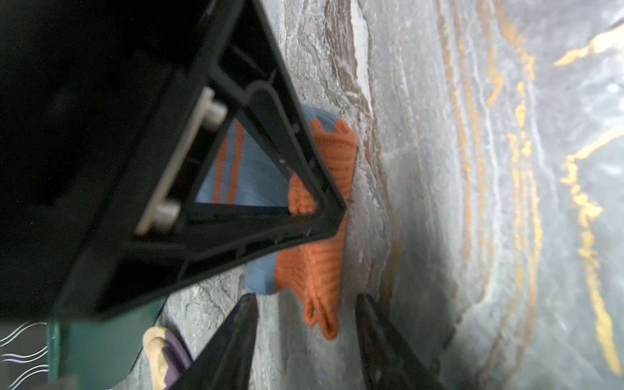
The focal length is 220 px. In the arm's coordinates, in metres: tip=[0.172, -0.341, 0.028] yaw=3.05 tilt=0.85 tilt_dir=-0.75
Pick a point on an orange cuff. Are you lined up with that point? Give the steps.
Orange cuff: at (324, 256)
Going straight down, the gripper lands at: (305, 310)
Offset right in the picture ≈ 0.006 m
Offset up in the picture ≈ 0.022 m
Picture right, in the arm's axes = (cos(yaw), sin(yaw)) = (cos(3.05), sin(3.05)) = (-0.996, 0.091)
Picture up, in the arm's axes = (-sin(yaw), cos(yaw)) = (-0.091, -0.996)
Move = offset right × picture right + offset up × picture up = 0.006 × (-0.996, 0.091) + 0.022 × (-0.091, -0.996) = (-0.008, -0.021) m
New position = tip + move = (0.172, -0.341) + (-0.008, -0.021) = (0.164, -0.362) m
Length of the move = √((-0.008)² + (-0.021)²) = 0.022 m
Lined up (within 0.02 m)? 0.022 ≥ 0.02, so no
